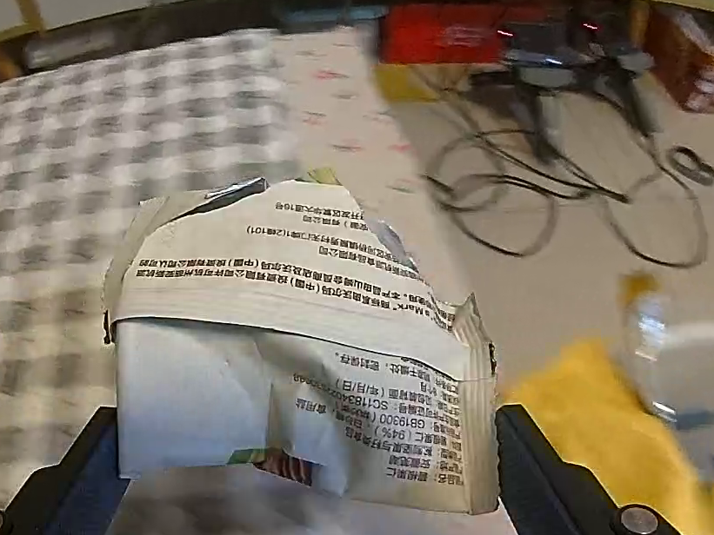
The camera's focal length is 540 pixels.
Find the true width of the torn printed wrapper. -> 86 mm or so.
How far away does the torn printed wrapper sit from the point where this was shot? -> Around 102 mm.
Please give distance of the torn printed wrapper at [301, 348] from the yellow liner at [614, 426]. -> Somewhere around 149 mm.
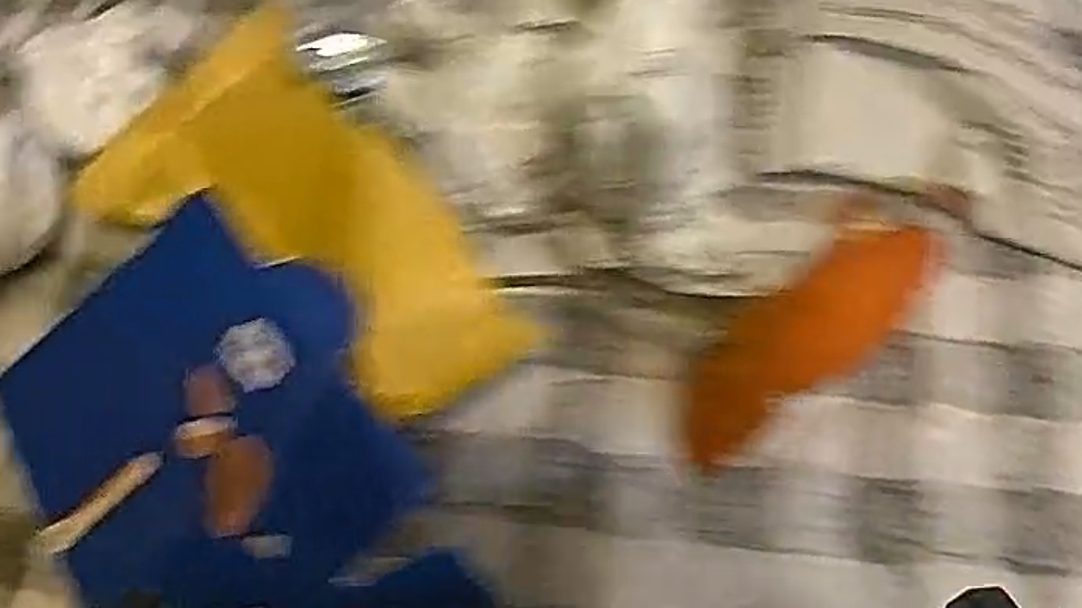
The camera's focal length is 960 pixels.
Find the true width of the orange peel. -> 20 mm or so.
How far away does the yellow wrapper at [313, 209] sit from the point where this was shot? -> Around 189 mm.
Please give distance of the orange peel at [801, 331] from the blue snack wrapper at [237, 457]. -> Somewhere around 102 mm.
